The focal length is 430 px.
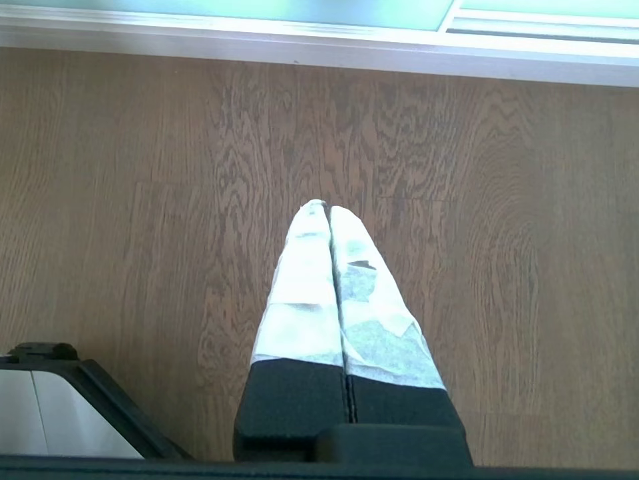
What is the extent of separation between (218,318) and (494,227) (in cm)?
47.6

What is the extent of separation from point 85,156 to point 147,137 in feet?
0.353

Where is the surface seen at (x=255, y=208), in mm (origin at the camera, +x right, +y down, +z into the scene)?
(-106, -52, 700)

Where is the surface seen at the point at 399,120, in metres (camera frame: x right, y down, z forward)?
(0.133, -0.204, 0.744)

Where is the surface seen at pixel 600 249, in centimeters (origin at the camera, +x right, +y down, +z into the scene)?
(46.7, 1.6, 74.8)

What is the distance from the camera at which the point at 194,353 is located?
655 mm

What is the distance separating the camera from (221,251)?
684mm

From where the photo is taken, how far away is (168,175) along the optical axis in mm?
695

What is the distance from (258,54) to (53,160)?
1.275ft

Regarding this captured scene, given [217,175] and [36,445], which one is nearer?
[36,445]

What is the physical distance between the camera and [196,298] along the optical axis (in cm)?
66.9

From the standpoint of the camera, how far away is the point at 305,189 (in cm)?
71.3

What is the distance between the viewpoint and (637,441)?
71.0 centimetres

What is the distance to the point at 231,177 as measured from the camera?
2.311ft

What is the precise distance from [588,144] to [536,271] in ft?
0.800

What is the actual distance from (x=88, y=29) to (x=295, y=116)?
0.367 metres

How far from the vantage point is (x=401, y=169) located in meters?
0.732

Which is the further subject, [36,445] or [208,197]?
[208,197]

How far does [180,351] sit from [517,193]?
61.1cm

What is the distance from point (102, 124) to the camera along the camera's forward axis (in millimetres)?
698
